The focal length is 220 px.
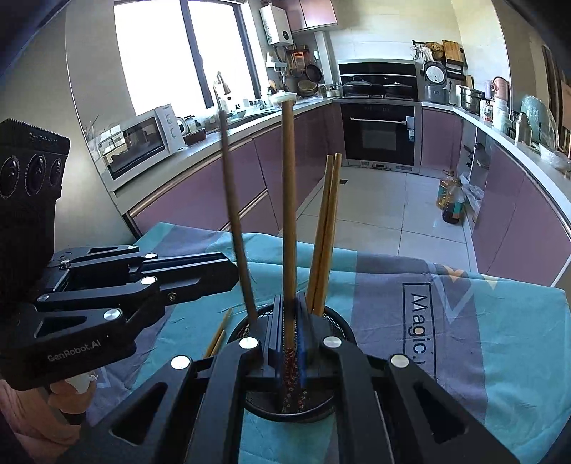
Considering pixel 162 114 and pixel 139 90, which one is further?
pixel 139 90

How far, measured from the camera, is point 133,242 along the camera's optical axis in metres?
0.505

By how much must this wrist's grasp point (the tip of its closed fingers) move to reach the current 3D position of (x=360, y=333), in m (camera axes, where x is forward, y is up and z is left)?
(0.082, -0.055, -0.077)

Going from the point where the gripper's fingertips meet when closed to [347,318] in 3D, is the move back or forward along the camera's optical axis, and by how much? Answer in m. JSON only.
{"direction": "forward", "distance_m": 0.096}

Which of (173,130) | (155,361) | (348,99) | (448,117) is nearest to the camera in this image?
(155,361)

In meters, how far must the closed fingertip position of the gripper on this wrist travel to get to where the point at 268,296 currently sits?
0.143

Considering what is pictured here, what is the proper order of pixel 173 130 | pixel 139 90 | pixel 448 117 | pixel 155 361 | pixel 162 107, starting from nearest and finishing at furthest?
pixel 155 361, pixel 162 107, pixel 173 130, pixel 139 90, pixel 448 117

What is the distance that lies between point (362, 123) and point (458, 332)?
7.339ft

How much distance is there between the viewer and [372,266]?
0.877 ft

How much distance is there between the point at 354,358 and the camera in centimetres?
6.5

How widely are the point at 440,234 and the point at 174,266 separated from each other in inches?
64.31

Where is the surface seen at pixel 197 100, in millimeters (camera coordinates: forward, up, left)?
(1328, 1159, 702)

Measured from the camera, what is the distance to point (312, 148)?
1680 millimetres

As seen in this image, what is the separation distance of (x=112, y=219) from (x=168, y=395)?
1.931 ft

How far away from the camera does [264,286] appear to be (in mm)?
280

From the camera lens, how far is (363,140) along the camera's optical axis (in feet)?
6.535

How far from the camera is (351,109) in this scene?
5.958ft

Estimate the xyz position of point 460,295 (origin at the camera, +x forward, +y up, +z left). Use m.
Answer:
(0.204, -0.059, -0.216)

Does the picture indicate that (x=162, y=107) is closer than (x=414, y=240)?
Yes

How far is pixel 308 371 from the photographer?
2.56 inches

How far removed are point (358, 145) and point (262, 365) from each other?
7.903 feet

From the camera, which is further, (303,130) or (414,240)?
(303,130)

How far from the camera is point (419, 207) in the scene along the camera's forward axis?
1527 mm

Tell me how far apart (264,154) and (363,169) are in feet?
4.870

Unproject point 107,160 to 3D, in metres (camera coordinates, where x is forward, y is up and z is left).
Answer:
(0.570, 0.328, 0.679)

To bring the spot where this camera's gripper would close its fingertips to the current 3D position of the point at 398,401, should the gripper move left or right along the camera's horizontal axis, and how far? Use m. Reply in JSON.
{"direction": "right", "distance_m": 0.032}

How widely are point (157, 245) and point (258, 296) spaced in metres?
0.296
